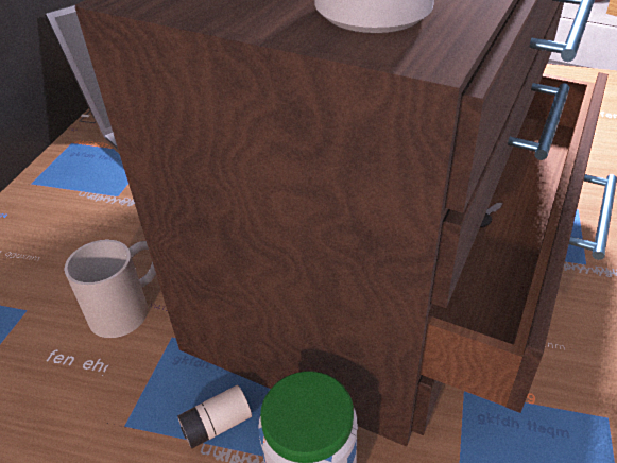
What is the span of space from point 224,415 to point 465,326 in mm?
237

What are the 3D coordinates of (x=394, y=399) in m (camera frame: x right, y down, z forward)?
(0.075, 0.146, 0.507)

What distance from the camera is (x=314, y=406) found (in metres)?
0.456

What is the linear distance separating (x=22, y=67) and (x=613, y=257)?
85.6cm

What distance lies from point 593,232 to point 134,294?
22.76 inches

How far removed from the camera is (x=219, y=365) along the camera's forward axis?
0.622m

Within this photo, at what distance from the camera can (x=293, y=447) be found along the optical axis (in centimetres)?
43.3

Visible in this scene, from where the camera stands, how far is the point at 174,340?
2.139 ft

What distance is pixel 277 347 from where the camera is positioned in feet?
1.781

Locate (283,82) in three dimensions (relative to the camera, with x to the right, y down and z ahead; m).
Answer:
(-0.015, -0.089, 0.344)

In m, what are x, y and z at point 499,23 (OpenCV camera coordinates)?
(0.120, -0.131, 0.355)

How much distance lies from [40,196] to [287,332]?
0.508 meters

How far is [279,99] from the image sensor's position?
1.161 ft

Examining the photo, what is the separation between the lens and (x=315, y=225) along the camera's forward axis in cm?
41.2

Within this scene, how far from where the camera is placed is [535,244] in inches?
23.30

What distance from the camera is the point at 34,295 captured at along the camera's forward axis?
70.9 centimetres

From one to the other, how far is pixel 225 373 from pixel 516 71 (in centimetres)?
41.1

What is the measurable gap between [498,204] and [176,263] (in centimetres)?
35.2
